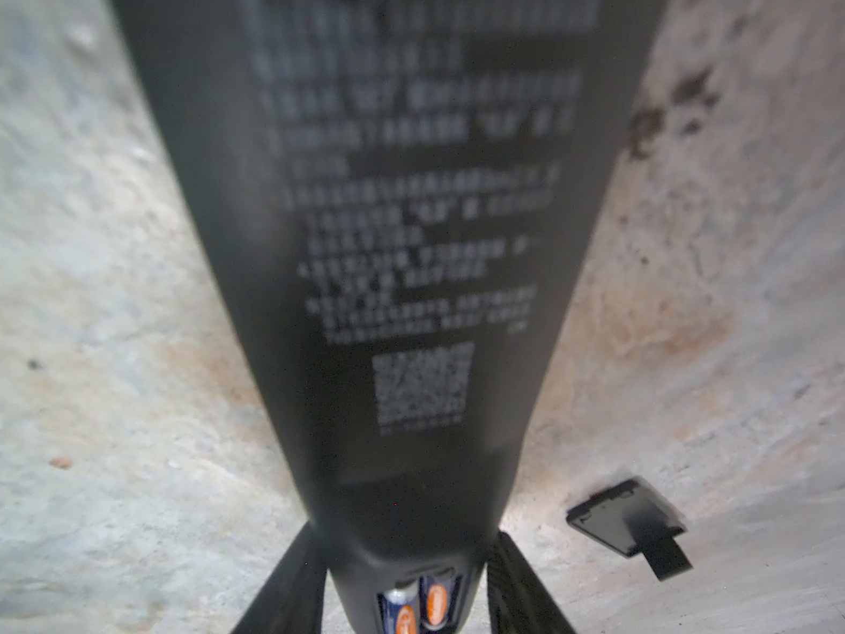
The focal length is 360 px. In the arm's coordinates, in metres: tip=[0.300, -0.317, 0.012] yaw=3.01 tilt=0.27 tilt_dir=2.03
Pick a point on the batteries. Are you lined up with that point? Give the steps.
Batteries: at (438, 603)
Going straight down, the gripper lands at: (395, 541)
Offset right in the picture ≈ 0.009 m
Offset up in the picture ≈ -0.009 m
Picture right, in the arm's axes = (cos(yaw), sin(yaw)) = (cos(3.01), sin(3.01)) = (-0.991, 0.131)
Picture up, in the arm's axes = (-sin(yaw), cos(yaw)) = (-0.131, -0.991)
Move = offset right · picture right + offset up · picture up = 0.009 · (-0.991, 0.131) + (-0.009) · (-0.131, -0.991) = (-0.008, 0.010) m
Goal = tip + move = (0.300, -0.317) + (-0.008, 0.010) = (0.292, -0.307) m
Length of the move = √((-0.008)² + 0.010²) = 0.013 m
Lined up (within 0.02 m)? 0.013 < 0.02, so yes
